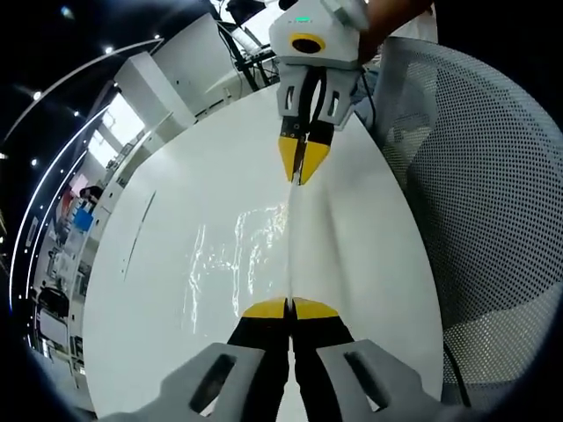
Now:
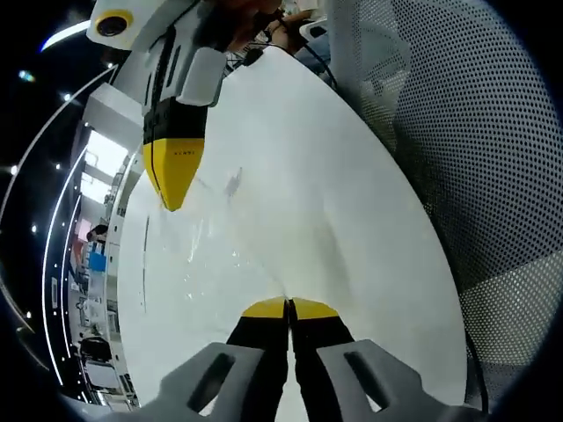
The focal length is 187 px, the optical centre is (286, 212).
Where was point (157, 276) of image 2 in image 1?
[149, 251]
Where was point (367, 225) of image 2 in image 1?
[373, 245]
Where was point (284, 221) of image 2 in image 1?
[301, 228]
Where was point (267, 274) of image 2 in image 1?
[275, 271]
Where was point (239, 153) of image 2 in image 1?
[269, 160]
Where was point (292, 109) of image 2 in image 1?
hidden
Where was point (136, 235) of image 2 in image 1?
[135, 206]
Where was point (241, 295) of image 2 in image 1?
[242, 286]
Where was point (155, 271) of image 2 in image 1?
[148, 245]
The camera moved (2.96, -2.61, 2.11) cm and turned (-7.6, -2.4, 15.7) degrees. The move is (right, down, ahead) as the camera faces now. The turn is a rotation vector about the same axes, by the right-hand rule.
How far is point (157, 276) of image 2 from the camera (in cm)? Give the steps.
In image 1: (149, 251)
Lens distortion: too large to triangulate
Depth by eye: about 32.7 cm
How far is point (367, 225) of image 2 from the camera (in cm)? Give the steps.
In image 1: (373, 245)
Lens distortion: too large to triangulate
Depth by eye: about 15.1 cm
